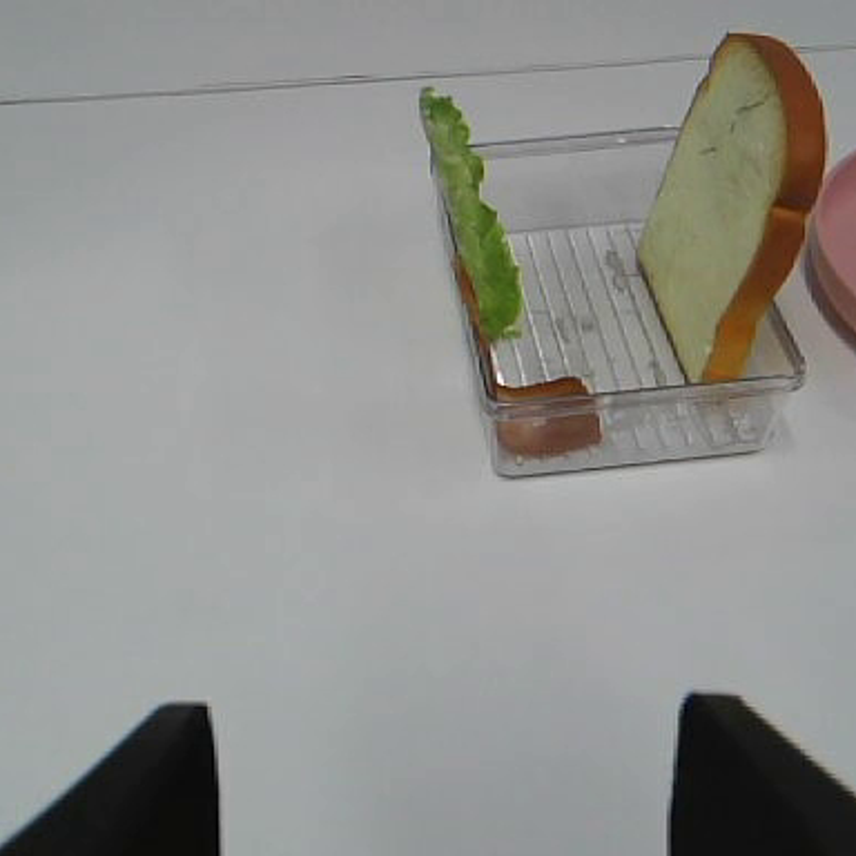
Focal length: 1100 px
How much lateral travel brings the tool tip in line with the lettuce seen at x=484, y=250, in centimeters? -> 2.6 centimeters right.
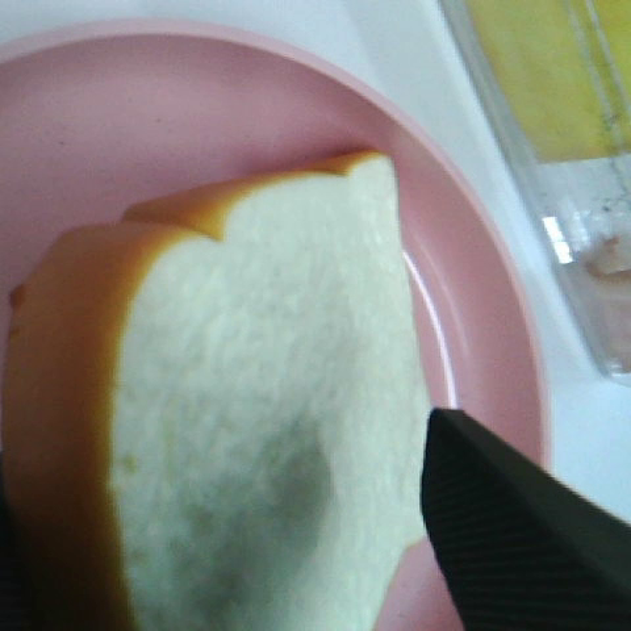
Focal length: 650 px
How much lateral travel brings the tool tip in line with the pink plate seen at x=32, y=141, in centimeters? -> 5.0 centimeters left.
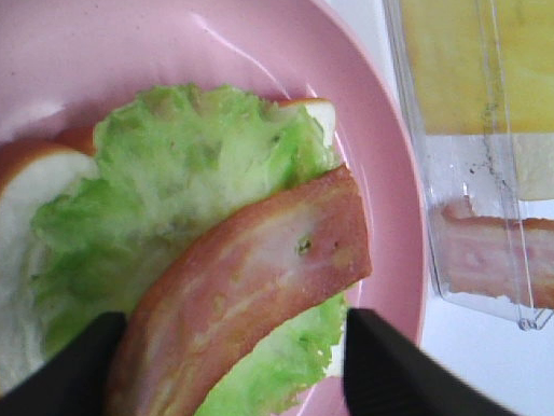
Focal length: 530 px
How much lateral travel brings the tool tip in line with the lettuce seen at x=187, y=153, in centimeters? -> 1.3 centimeters left.
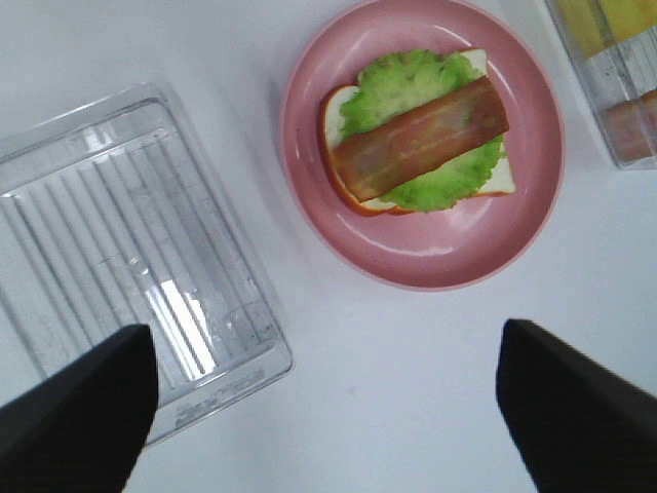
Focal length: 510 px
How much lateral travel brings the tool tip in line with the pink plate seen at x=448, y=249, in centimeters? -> 9.4 centimeters right.
